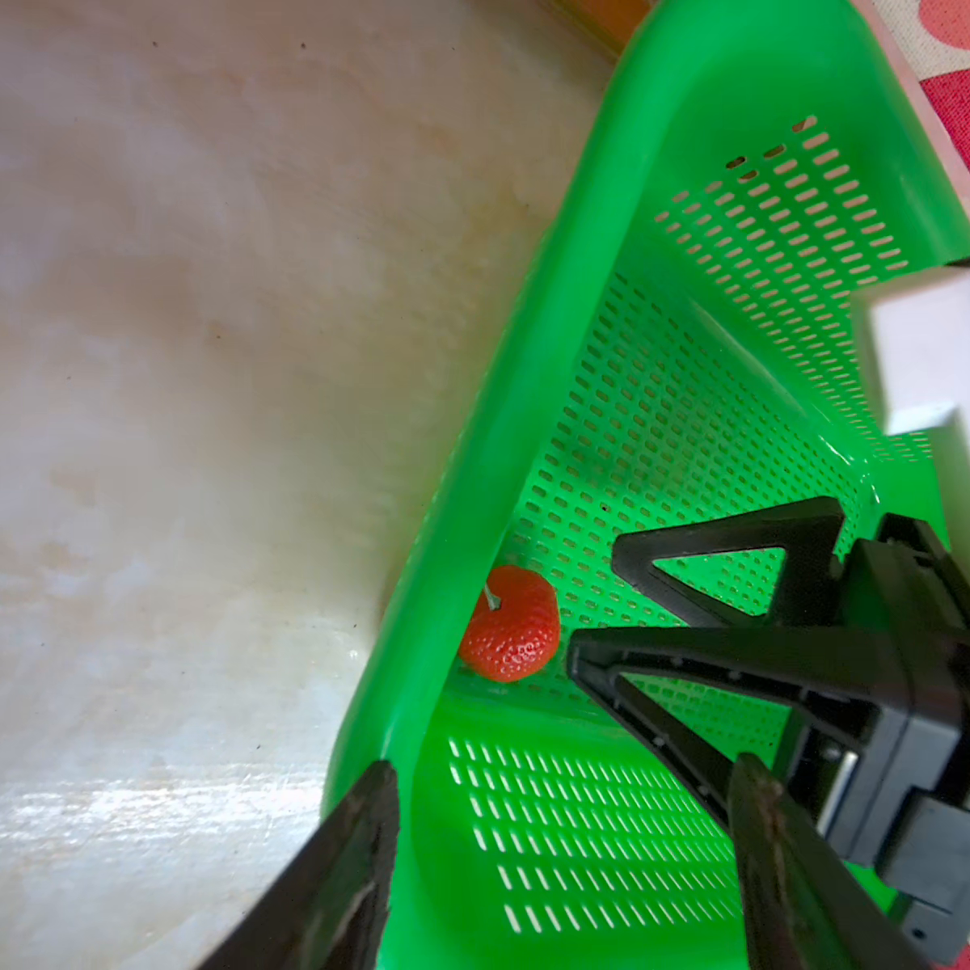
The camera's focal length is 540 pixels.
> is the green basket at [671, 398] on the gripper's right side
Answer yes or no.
Yes.
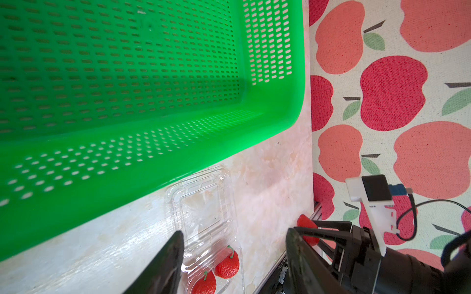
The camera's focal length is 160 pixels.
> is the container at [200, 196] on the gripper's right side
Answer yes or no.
No.
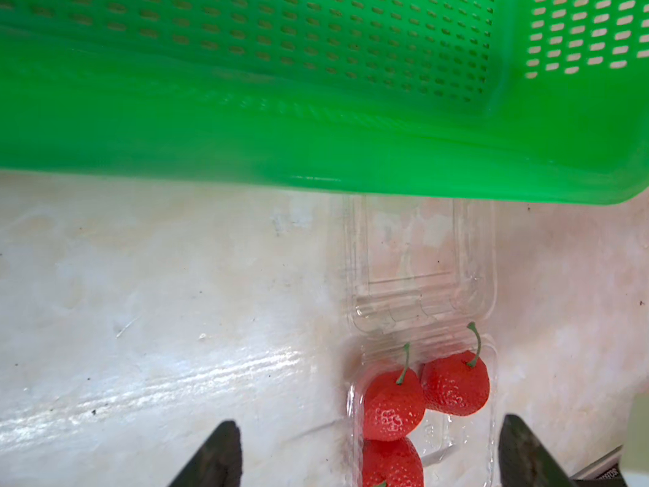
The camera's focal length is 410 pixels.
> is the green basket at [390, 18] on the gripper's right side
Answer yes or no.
Yes.
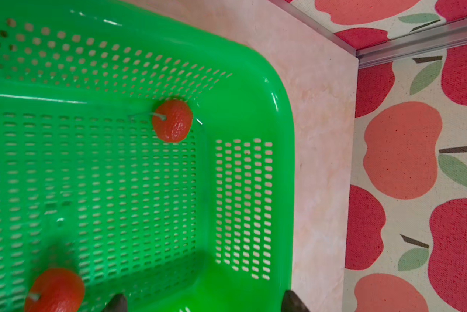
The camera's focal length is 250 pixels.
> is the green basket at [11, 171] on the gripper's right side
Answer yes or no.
No.
